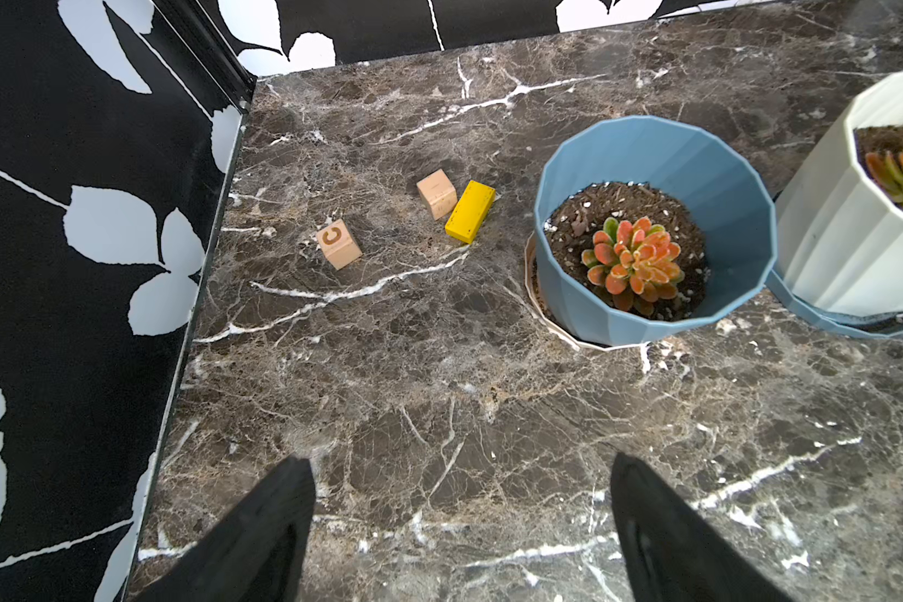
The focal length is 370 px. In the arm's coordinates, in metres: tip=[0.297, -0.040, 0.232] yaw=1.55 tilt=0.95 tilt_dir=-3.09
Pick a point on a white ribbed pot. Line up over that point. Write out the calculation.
White ribbed pot: pixel (861, 261)
Going straight down, the gripper lands at: (489, 468)
Error right in the image ~ 0.245 m
Error up in the image ~ 0.110 m
Image right, in the arm's axes = (cos(yaw), sin(yaw)) = (cos(1.55), sin(1.55)) = (0.021, 1.000)
Image up, in the arm's axes = (-sin(yaw), cos(yaw)) = (-1.000, 0.021)
Move = error right * image right + error up * image up = 0.245 * (0.021, 1.000) + 0.110 * (-1.000, 0.021) = (-0.105, 0.247) m
Target = tip + move = (0.297, -0.040) + (-0.105, 0.247) = (0.192, 0.207) m
Length of the move = sqrt((-0.105)**2 + 0.247**2) = 0.268 m
Lined up to begin with (within 0.02 m)? 0.268 >= 0.02, so no
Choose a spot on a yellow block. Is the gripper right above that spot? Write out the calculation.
Yellow block: pixel (478, 195)
Going straight down, the gripper lands at: (489, 468)
Error right in the image ~ -0.003 m
Error up in the image ~ 0.229 m
Image right, in the arm's axes = (cos(yaw), sin(yaw)) = (cos(1.55), sin(1.55)) = (0.021, 1.000)
Image up, in the arm's axes = (-sin(yaw), cos(yaw)) = (-1.000, 0.021)
Move = error right * image right + error up * image up = -0.003 * (0.021, 1.000) + 0.229 * (-1.000, 0.021) = (-0.229, 0.002) m
Target = tip + move = (0.297, -0.040) + (-0.229, 0.002) = (0.068, -0.038) m
Length of the move = sqrt((-0.229)**2 + 0.002**2) = 0.229 m
Lined up (within 0.02 m)? 0.229 >= 0.02, so no
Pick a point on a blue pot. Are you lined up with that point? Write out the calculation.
Blue pot: pixel (657, 152)
Going straight down, the gripper lands at: (489, 468)
Error right in the image ~ 0.131 m
Error up in the image ~ 0.189 m
Image right, in the arm's axes = (cos(yaw), sin(yaw)) = (cos(1.55), sin(1.55)) = (0.021, 1.000)
Image up, in the arm's axes = (-sin(yaw), cos(yaw)) = (-1.000, 0.021)
Move = error right * image right + error up * image up = 0.131 * (0.021, 1.000) + 0.189 * (-1.000, 0.021) = (-0.186, 0.135) m
Target = tip + move = (0.297, -0.040) + (-0.186, 0.135) = (0.111, 0.095) m
Length of the move = sqrt((-0.186)**2 + 0.135**2) = 0.230 m
Lined up (within 0.02 m)? 0.230 >= 0.02, so no
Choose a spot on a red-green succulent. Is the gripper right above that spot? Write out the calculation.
Red-green succulent: pixel (631, 256)
Going straight down, the gripper lands at: (489, 468)
Error right in the image ~ 0.101 m
Error up in the image ~ 0.115 m
Image right, in the arm's axes = (cos(yaw), sin(yaw)) = (cos(1.55), sin(1.55)) = (0.021, 1.000)
Image up, in the arm's axes = (-sin(yaw), cos(yaw)) = (-1.000, 0.021)
Move = error right * image right + error up * image up = 0.101 * (0.021, 1.000) + 0.115 * (-1.000, 0.021) = (-0.113, 0.103) m
Target = tip + move = (0.297, -0.040) + (-0.113, 0.103) = (0.184, 0.063) m
Length of the move = sqrt((-0.113)**2 + 0.103**2) = 0.153 m
Lined up (within 0.02 m)? 0.153 >= 0.02, so no
